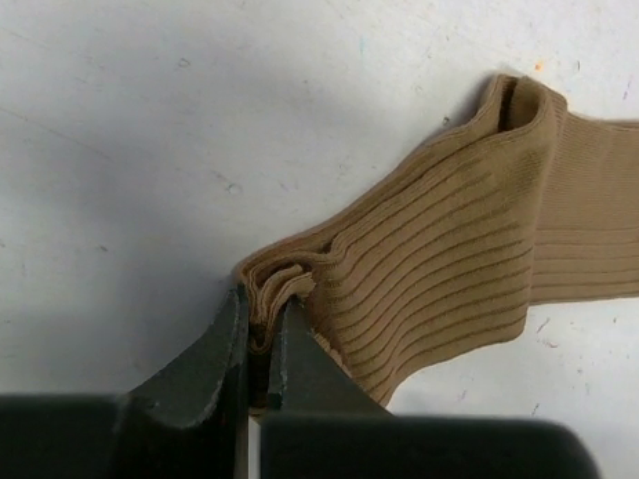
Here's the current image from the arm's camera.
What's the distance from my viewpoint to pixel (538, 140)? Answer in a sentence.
The camera is separated from pixel (538, 140) by 0.177 metres.
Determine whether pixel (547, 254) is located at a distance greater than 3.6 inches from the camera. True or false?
true
